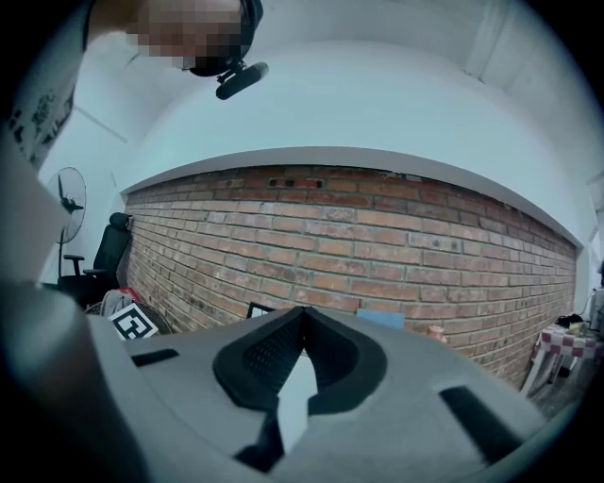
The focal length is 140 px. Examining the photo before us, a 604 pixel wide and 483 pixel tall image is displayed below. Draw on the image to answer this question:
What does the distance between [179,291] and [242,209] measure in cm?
54.7

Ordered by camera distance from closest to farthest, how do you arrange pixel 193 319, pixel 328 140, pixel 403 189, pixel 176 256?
pixel 328 140, pixel 403 189, pixel 193 319, pixel 176 256

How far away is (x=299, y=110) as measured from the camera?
446 millimetres

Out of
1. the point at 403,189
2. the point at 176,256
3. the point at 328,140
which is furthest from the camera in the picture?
the point at 176,256

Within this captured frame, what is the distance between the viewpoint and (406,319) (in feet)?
1.192

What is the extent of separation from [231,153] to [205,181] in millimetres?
336

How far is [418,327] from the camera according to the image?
34.6 centimetres

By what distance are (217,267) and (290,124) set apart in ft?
2.092

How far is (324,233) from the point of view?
47.9 cm

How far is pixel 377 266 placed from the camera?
0.420 m

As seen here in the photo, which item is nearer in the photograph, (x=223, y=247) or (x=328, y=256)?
(x=328, y=256)

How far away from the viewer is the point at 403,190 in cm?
44.0

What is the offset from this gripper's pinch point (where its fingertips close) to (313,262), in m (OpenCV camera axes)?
(0.046, 0.027, 0.362)

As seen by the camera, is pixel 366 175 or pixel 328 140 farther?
pixel 366 175

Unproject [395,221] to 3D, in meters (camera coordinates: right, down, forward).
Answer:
(0.317, -0.059, 0.431)

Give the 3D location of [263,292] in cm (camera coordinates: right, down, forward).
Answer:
(-13.8, 19.5, 48.5)

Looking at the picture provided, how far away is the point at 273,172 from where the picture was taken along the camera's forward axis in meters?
0.576

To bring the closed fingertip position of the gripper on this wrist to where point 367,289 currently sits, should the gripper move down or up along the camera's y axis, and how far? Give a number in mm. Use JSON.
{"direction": "down", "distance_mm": 106}

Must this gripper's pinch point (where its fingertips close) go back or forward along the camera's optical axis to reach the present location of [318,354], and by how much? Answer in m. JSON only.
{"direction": "back", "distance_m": 0.022}

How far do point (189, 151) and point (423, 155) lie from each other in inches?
40.52

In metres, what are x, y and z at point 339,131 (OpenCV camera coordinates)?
(0.119, -0.344, 0.387)

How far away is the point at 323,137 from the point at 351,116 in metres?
0.146

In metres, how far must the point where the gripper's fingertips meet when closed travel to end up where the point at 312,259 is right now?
0.368

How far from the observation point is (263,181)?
1.898 feet

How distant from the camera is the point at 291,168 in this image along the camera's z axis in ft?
1.834

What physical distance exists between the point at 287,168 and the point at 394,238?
0.492 m

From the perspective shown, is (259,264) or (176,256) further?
(176,256)
